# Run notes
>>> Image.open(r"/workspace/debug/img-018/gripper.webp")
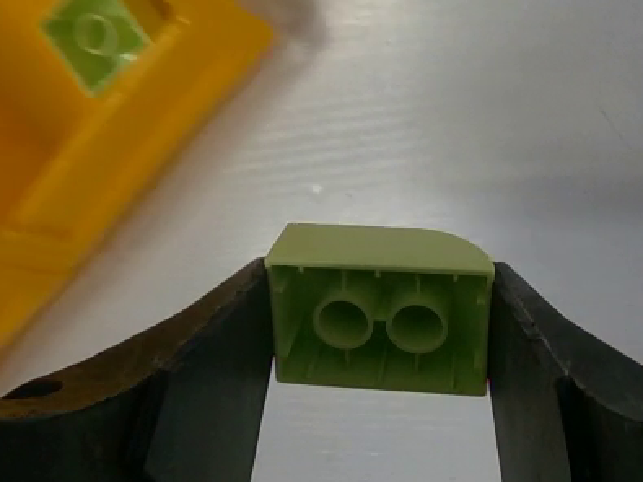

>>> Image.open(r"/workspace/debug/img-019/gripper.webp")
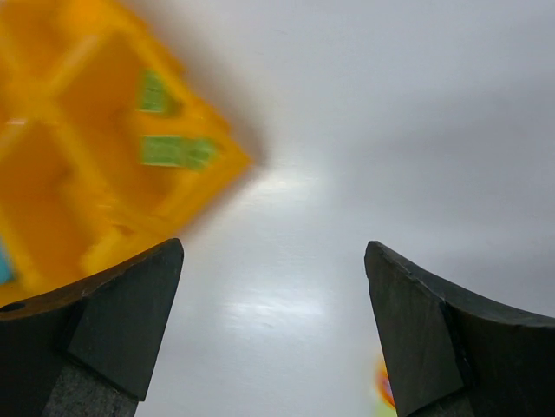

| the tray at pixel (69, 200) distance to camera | 0.409 m |
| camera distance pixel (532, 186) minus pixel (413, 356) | 0.182 m |
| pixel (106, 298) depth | 0.091 m |
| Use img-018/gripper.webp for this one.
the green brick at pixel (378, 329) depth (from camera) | 0.141 m |
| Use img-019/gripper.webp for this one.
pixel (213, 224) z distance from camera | 0.358 m |
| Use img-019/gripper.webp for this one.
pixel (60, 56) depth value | 0.396 m |
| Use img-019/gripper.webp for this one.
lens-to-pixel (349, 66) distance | 0.320 m |
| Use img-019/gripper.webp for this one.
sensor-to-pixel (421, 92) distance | 0.302 m |
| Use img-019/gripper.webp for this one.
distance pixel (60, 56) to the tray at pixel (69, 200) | 0.169 m |
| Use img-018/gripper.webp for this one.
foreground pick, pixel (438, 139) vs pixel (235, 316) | pixel (235, 316) |
